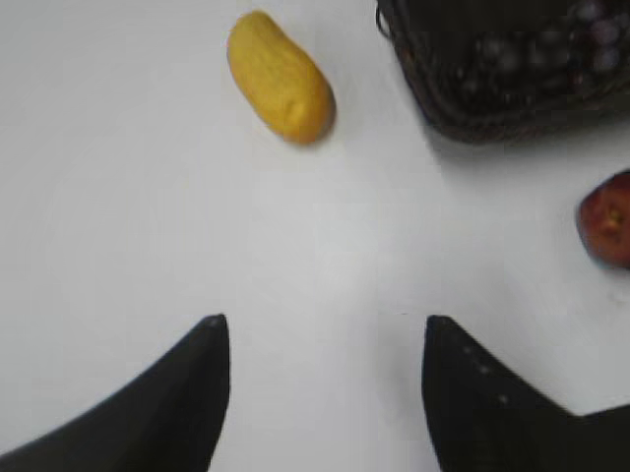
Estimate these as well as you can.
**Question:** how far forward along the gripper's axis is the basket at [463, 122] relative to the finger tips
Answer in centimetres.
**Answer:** roughly 19.5 centimetres

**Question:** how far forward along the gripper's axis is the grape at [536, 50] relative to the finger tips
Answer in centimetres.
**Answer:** roughly 28.7 centimetres

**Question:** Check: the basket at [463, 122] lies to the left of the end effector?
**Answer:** nope

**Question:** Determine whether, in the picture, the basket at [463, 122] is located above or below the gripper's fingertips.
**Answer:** above

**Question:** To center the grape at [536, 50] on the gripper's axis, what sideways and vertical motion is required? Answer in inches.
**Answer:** right: 6.4 inches / up: 2.4 inches

